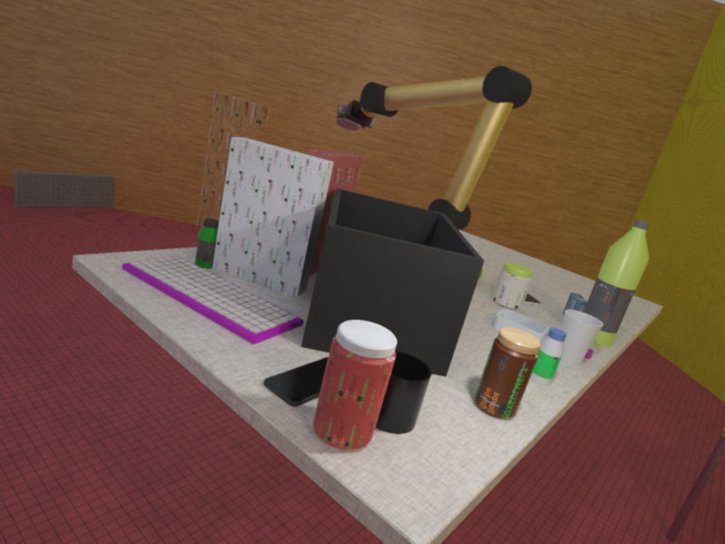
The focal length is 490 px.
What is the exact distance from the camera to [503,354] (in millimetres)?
742

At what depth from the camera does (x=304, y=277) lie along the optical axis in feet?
3.421

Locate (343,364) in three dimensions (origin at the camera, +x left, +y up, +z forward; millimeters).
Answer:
(22, -109, 576)

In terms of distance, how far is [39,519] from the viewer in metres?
1.229

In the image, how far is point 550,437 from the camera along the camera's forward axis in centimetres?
215.4

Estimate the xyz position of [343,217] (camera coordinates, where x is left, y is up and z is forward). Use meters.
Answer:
(0.043, 0.128, 1.141)

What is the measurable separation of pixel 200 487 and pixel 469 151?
4.002 ft

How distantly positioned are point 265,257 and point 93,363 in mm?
1252

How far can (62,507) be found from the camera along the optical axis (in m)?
1.277

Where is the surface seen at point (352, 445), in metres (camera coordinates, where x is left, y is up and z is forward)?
(0.013, -0.216, 0.606)

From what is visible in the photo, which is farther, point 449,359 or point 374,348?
point 449,359

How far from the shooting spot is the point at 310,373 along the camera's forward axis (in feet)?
2.460

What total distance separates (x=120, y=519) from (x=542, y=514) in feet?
4.355

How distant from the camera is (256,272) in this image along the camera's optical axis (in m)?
1.049

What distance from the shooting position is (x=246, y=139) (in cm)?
101.5

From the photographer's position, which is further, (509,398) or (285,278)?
(285,278)

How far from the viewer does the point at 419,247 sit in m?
0.784

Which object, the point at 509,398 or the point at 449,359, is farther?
the point at 449,359

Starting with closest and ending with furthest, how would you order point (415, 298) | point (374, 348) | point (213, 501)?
1. point (374, 348)
2. point (415, 298)
3. point (213, 501)

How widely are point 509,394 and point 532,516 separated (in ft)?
3.822

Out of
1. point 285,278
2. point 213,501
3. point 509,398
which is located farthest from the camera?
point 213,501

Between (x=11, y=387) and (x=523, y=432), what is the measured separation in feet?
5.588

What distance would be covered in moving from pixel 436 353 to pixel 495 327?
0.343 meters
